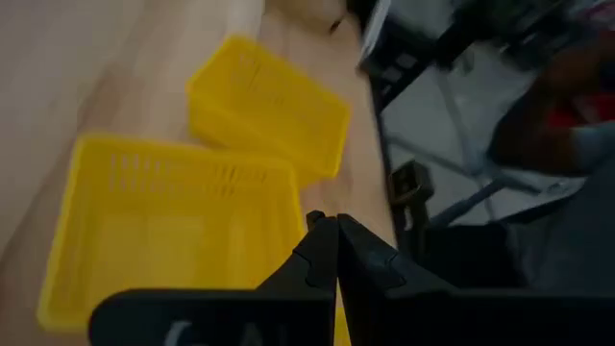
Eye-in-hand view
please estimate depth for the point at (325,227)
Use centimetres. around 9.2 cm
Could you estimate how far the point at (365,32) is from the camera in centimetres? around 59.9 cm
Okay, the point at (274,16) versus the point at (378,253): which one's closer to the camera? the point at (378,253)
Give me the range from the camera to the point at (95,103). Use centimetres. around 26.7 cm
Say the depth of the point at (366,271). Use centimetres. around 6.8 cm
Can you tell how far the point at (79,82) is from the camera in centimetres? around 26.9 cm
